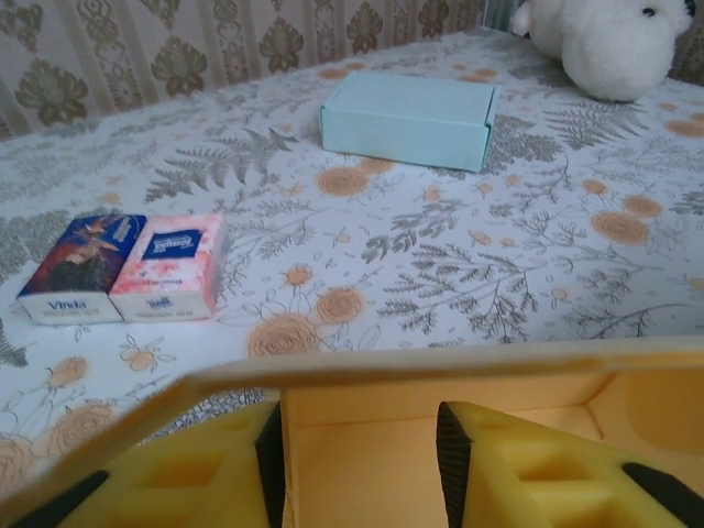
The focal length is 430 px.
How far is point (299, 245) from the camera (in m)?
0.306
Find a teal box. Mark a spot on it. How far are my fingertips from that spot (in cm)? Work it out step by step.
Where the fingertips would meet: at (364, 421), depth: about 9.4 cm
Teal box: at (399, 118), depth: about 36.7 cm
Forward = object depth - fingertip depth = 36.7 - 9.4 = 27.3 cm
Right of the fingertips: about 3.6 cm
Down from the fingertips: about -16.0 cm
Distance = sqrt(forward^2 + right^2 + down^2) = sqrt(27.3^2 + 3.6^2 + (-16.0)^2) = 31.8 cm
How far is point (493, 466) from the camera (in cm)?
6.3
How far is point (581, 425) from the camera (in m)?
0.185
